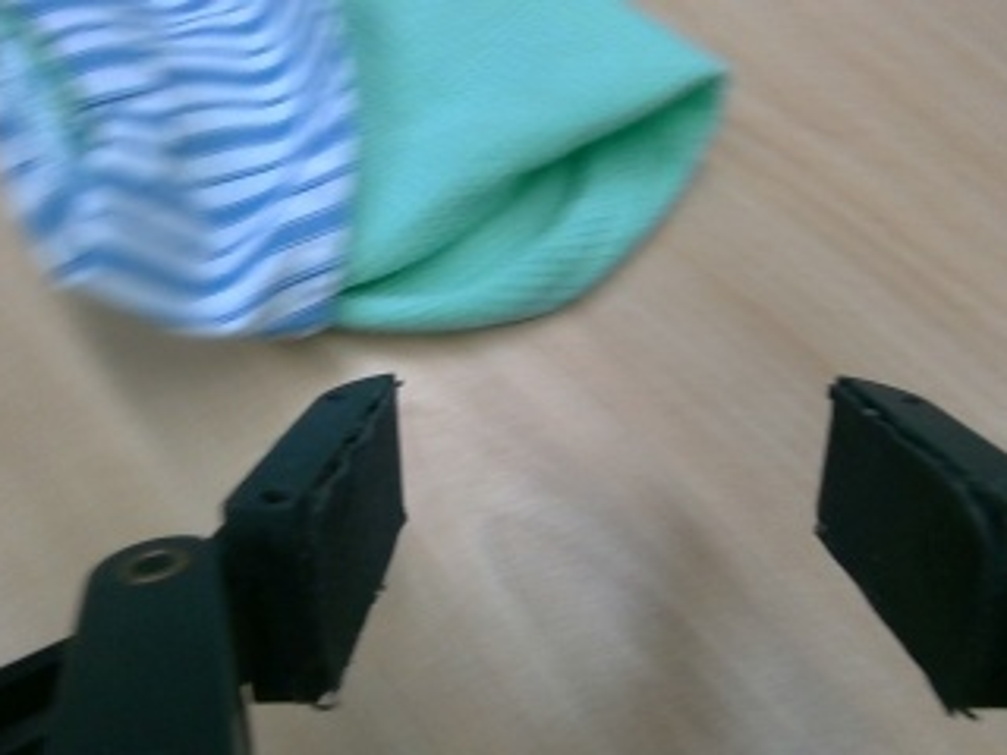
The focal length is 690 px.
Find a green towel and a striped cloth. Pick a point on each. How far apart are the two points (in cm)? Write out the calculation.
Green towel: pixel (542, 102), depth ≈ 15.9 cm
Striped cloth: pixel (168, 105), depth ≈ 14.4 cm
Difference across the image ≈ 8.0 cm
Depth difference = 15.9 - 14.4 = 1.5 cm
Distance = √(difference across the image² + depth difference²) = √(8.0² + 1.5²) = 8.1 cm
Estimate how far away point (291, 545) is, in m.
0.065
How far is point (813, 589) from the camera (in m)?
0.132
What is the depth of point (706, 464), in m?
0.140
